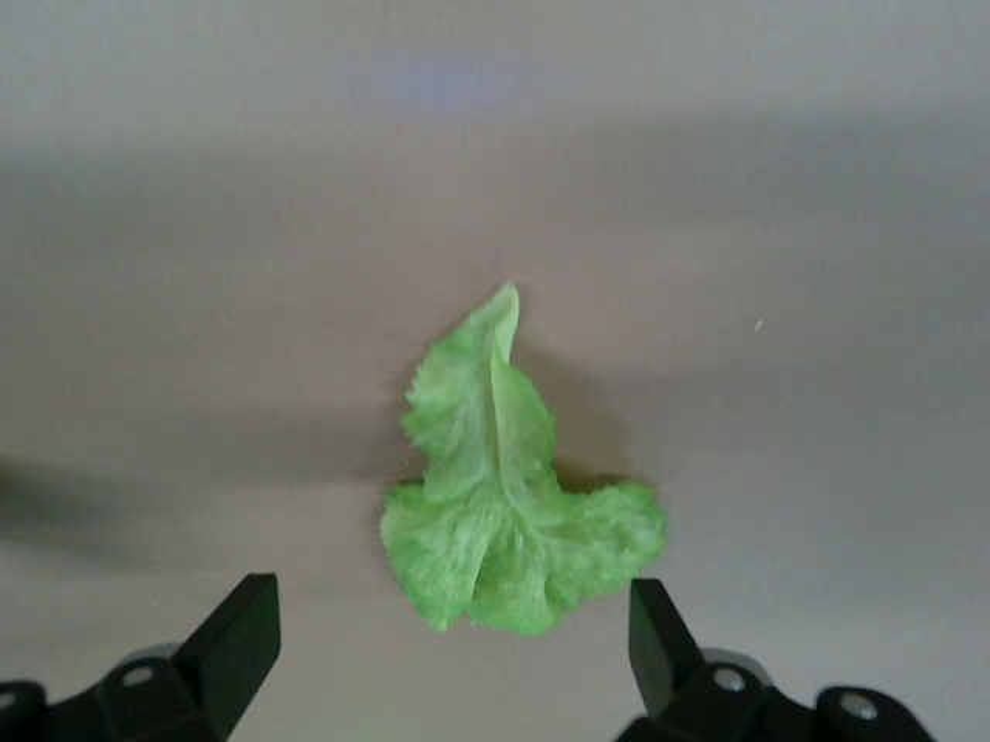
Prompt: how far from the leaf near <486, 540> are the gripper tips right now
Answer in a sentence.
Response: The straight-line distance between the gripper tips and the leaf near <486, 540> is 0.089 meters.

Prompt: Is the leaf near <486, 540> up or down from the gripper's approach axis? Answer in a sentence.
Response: To aim directly at the leaf near <486, 540>, the end effector must shift, in its own frame, down.

